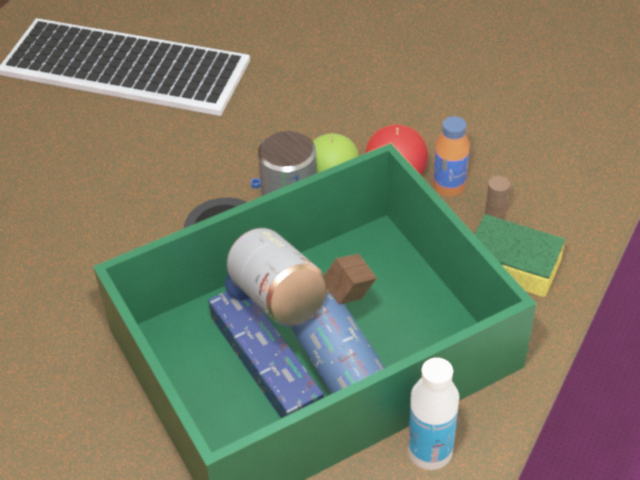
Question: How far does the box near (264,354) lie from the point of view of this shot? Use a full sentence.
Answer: In this image, the depth of the box near (264,354) is roughly 1.28 m.

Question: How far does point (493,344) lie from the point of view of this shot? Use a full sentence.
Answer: In this image, the depth of point (493,344) is roughly 1.23 m.

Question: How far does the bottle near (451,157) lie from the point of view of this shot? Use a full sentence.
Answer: In this image, the depth of the bottle near (451,157) is roughly 1.45 m.

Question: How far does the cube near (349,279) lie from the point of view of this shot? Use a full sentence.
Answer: In this image, the depth of the cube near (349,279) is roughly 1.24 m.

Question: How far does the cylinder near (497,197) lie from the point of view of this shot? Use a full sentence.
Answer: In this image, the depth of the cylinder near (497,197) is roughly 1.43 m.

